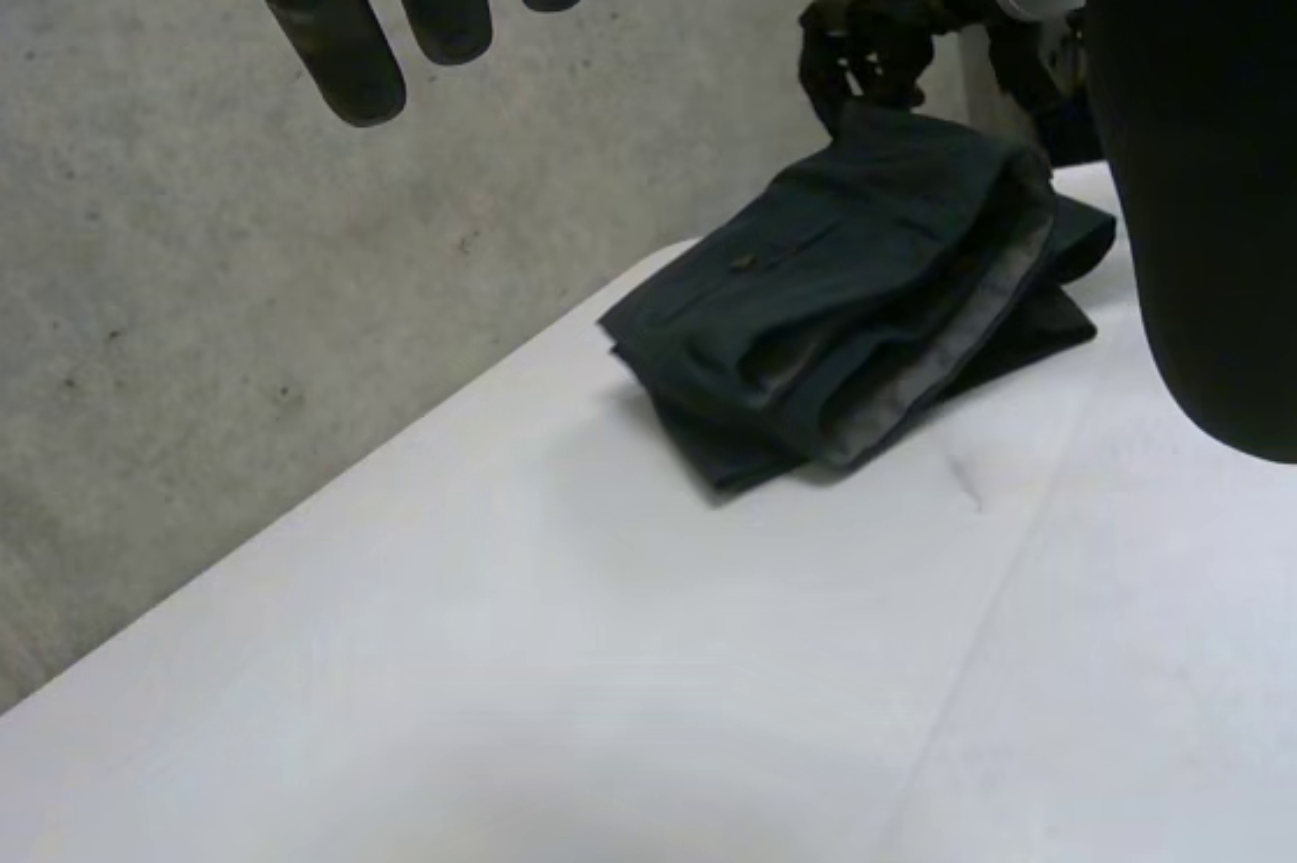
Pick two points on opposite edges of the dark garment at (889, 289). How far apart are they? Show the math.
True size ~ 23.2 cm
Endpoints: (692, 459), (1037, 163)
Size in pixels = sqrt((1037 - 692)**2 + (459 - 163)**2) = 455 px
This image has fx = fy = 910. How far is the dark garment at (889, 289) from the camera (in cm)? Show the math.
Depth = focal length * true size / size in pixels = 910 * 23.2 / 455 = 46.4 cm
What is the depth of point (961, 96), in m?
1.637
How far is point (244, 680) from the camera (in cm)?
45.2
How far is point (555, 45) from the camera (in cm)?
90.8
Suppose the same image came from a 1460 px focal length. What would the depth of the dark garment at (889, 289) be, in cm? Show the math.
Depth = focal length * true size / size in pixels = 1460 * 23.2 / 455 = 74.4 cm
